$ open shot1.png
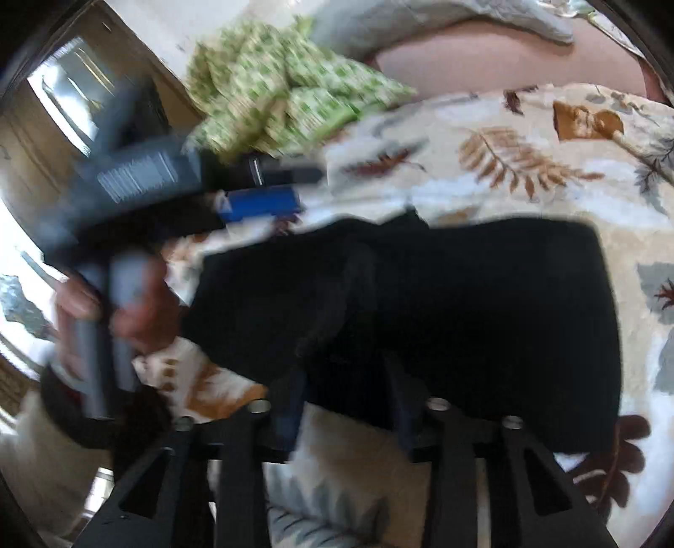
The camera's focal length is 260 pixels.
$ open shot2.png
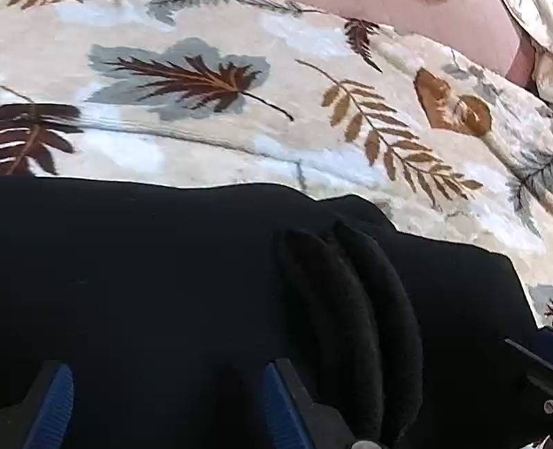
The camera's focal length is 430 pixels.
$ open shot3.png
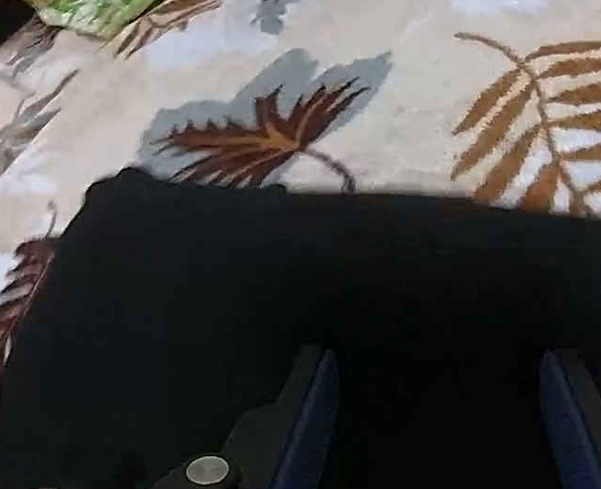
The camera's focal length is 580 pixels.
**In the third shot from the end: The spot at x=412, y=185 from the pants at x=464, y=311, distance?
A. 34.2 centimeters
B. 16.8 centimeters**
B. 16.8 centimeters

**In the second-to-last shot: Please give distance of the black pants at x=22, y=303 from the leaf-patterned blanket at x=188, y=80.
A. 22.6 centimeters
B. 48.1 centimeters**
A. 22.6 centimeters

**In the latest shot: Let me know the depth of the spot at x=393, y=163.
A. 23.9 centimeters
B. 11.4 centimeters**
A. 23.9 centimeters

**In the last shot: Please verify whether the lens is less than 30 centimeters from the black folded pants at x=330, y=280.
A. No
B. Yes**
B. Yes

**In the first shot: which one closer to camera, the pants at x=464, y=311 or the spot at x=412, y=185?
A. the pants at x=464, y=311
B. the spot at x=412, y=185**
A. the pants at x=464, y=311

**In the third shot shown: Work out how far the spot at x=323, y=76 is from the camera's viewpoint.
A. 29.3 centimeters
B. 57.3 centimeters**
A. 29.3 centimeters

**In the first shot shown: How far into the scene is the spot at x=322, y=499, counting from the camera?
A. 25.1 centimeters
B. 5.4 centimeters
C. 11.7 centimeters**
C. 11.7 centimeters

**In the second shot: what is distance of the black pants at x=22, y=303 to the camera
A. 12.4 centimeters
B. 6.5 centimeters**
A. 12.4 centimeters

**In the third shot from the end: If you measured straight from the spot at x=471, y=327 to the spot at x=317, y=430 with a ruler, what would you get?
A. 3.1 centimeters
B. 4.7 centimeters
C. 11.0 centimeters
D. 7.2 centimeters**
C. 11.0 centimeters

